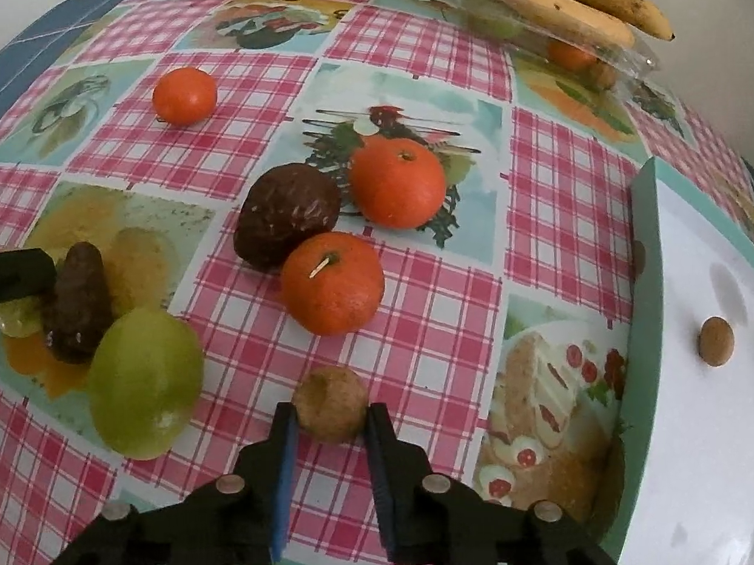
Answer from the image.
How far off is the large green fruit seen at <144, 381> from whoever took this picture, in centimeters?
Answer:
That's 9.8 centimeters.
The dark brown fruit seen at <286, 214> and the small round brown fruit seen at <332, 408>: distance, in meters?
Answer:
My estimate is 0.067 meters.
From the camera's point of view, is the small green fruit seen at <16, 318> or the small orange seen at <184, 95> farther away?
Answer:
Looks like the small orange.
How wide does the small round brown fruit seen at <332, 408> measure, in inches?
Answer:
Just about 0.9 inches.
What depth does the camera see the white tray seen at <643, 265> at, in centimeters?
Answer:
13.0 centimeters, roughly.
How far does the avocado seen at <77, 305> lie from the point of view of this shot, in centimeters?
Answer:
About 11.3 centimeters from the camera.
